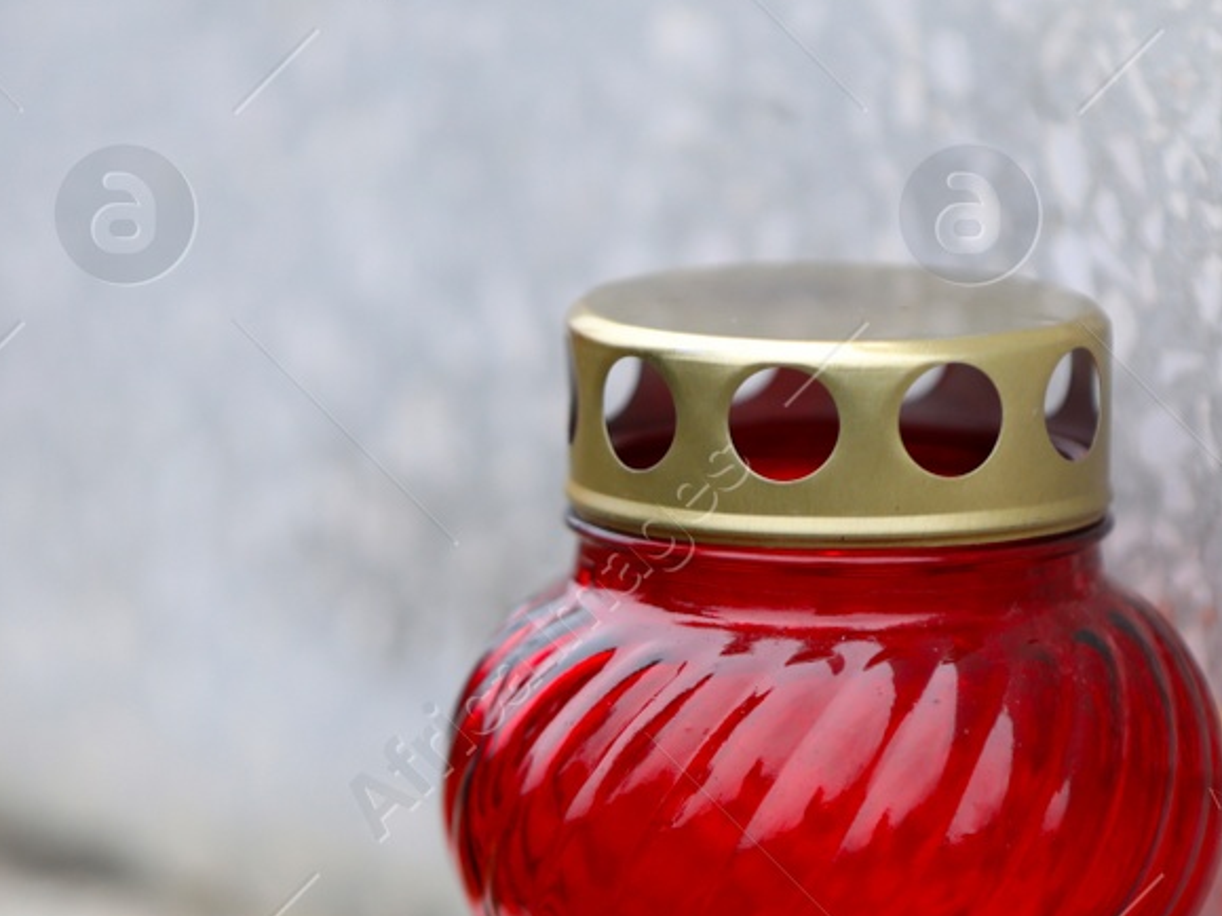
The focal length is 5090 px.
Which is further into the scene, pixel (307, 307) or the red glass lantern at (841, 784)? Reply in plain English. Probably pixel (307, 307).
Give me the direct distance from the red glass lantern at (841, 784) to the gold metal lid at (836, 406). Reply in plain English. Roughly 4.4 centimetres in a straight line.
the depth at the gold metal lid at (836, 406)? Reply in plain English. Maybe 58.5 centimetres.
